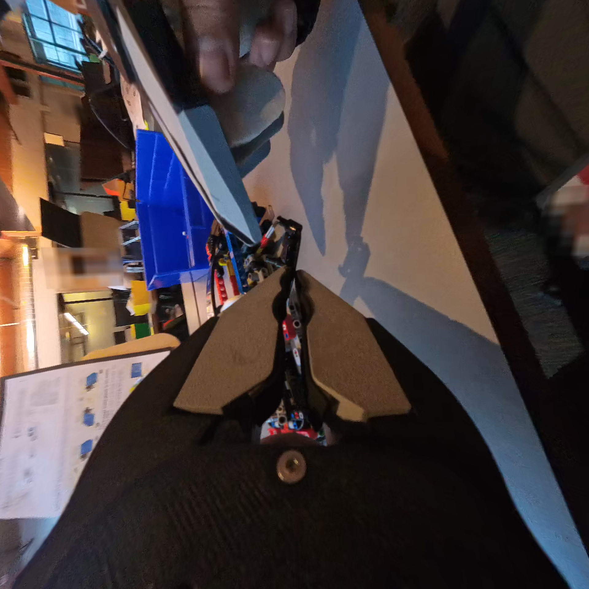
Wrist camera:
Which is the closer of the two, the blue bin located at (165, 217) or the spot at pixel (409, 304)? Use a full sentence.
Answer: Of the two, the blue bin located at (165, 217) and the spot at pixel (409, 304), the one nearest the camera is the spot at pixel (409, 304).
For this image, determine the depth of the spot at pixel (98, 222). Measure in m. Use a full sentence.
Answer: Looking through the camera, the spot at pixel (98, 222) is about 1.758 m away.
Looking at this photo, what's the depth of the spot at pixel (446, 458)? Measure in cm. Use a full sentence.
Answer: Looking through the camera, the spot at pixel (446, 458) is about 5.5 cm away.
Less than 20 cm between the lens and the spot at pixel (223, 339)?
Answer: Yes
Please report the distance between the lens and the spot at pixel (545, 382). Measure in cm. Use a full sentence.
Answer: In camera coordinates, the spot at pixel (545, 382) has a depth of 10.3 cm.
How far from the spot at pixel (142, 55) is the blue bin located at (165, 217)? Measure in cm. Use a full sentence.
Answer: The straight-line distance between the blue bin located at (165, 217) and the spot at pixel (142, 55) is 57.3 cm.
